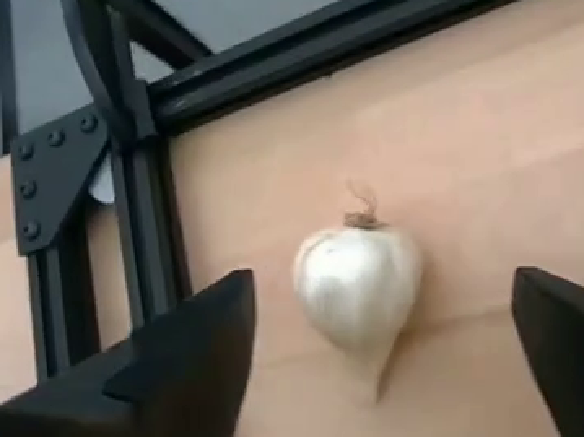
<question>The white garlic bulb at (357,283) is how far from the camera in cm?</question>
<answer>16.7</answer>
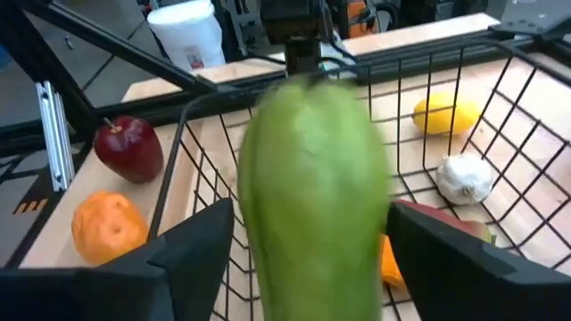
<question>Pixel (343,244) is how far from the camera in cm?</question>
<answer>9.2</answer>
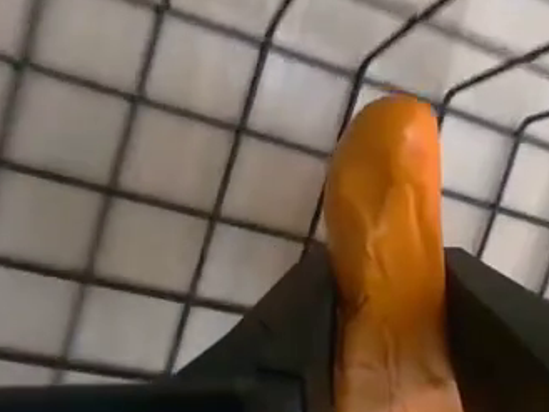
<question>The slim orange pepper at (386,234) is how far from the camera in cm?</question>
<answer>8.4</answer>
